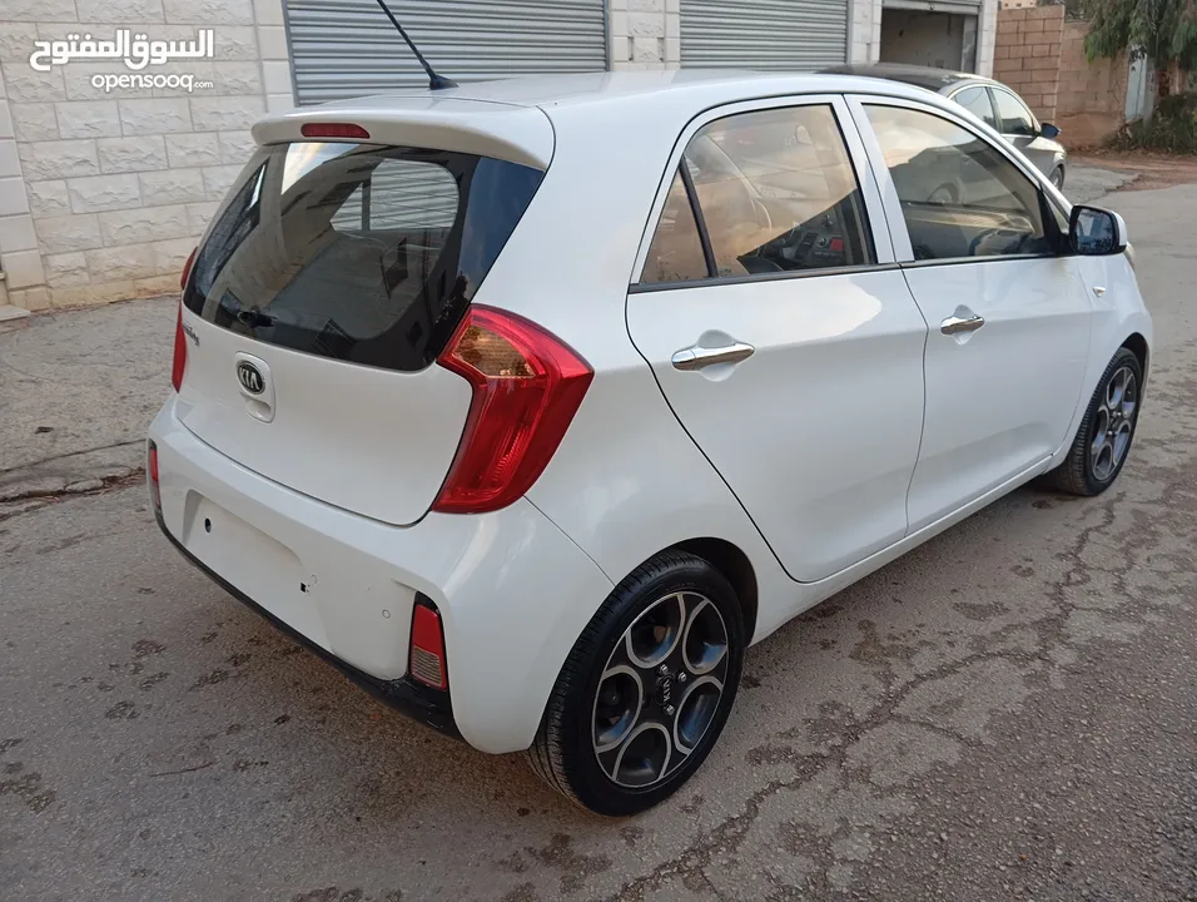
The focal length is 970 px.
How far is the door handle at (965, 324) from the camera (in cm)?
251.0
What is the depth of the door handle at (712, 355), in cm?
183.2
